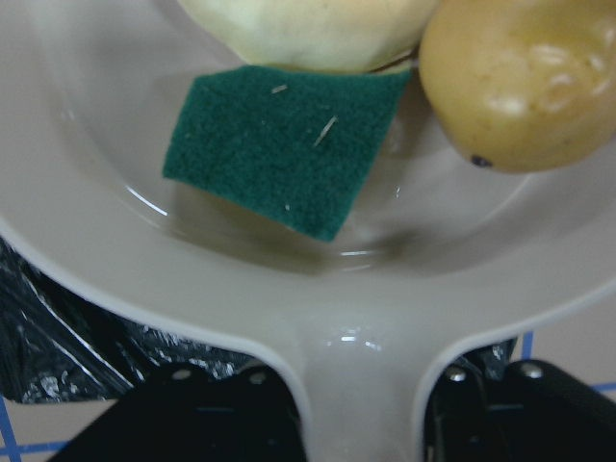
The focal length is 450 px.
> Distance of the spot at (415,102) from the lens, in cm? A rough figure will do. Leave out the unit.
17
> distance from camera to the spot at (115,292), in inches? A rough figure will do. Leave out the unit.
5
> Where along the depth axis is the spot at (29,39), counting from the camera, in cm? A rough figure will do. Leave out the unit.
15
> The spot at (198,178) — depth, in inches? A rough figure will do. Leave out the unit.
6
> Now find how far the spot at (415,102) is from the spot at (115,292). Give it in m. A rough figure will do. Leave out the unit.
0.12
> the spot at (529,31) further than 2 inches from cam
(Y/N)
Y
